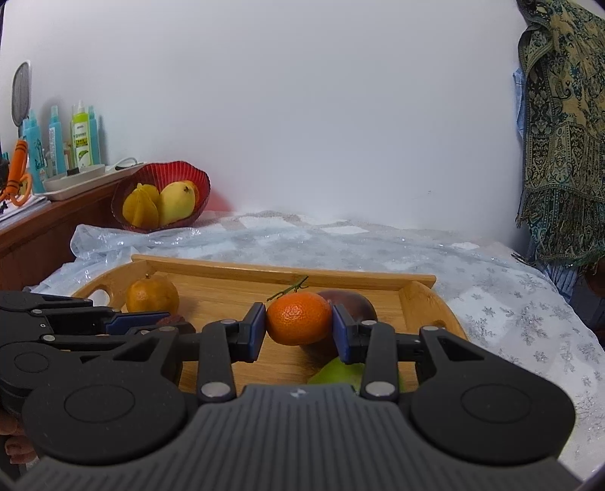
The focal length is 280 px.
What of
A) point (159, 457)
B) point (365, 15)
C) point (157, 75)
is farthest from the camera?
point (157, 75)

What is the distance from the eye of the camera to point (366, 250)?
1.374 ft

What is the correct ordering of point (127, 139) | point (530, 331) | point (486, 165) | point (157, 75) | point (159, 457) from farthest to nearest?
point (127, 139)
point (157, 75)
point (486, 165)
point (530, 331)
point (159, 457)

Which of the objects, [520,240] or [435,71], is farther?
[520,240]

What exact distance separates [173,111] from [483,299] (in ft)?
2.44

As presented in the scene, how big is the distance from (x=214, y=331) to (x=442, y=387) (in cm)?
7.2

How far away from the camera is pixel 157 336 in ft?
0.27

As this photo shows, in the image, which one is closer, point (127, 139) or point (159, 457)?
point (159, 457)

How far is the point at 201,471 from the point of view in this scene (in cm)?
3.3

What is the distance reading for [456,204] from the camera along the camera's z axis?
559mm

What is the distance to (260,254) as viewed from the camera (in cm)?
40.9

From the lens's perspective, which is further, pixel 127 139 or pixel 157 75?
pixel 127 139

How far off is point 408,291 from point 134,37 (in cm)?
88.0

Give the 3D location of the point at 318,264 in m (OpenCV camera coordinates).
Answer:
(0.025, 0.031, 0.379)

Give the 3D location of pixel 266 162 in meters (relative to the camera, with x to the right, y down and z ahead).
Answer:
(-0.074, -0.178, 0.616)

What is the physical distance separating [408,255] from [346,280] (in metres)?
0.16

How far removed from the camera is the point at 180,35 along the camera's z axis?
1.697 feet

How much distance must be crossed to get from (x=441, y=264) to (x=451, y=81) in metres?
0.39

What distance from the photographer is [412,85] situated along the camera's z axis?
484mm

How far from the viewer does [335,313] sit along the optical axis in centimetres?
12.7

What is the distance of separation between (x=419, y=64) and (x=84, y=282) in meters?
0.72

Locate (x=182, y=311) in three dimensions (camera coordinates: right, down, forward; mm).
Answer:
(-119, 71, 265)

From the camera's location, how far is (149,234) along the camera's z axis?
1.359 ft
